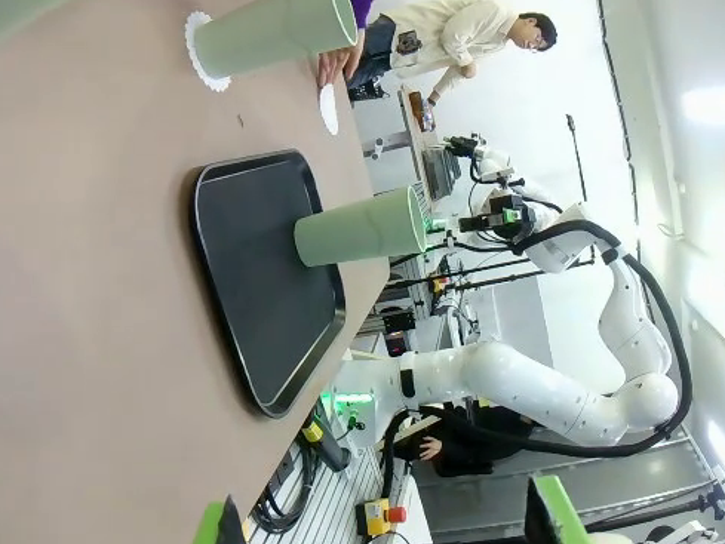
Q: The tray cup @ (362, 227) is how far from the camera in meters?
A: The tray cup @ (362, 227) lies at roughly 0.656 m from the camera.
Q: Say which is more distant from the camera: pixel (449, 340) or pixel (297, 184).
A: Seen from the camera, of pixel (449, 340) and pixel (297, 184) the further one is pixel (449, 340).
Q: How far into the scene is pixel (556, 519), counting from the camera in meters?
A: Seen from the camera, pixel (556, 519) lies at a depth of 0.101 m.
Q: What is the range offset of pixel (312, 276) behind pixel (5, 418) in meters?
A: Depth-wise, pixel (312, 276) exceeds pixel (5, 418) by 0.482 m.
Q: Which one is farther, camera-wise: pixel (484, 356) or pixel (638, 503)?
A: Seen from the camera, of pixel (484, 356) and pixel (638, 503) the further one is pixel (638, 503).
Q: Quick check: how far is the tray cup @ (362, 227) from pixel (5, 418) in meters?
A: The tray cup @ (362, 227) and pixel (5, 418) are 0.477 m apart.
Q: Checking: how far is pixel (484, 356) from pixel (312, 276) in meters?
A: The vector from pixel (484, 356) to pixel (312, 276) has a length of 0.438 m.
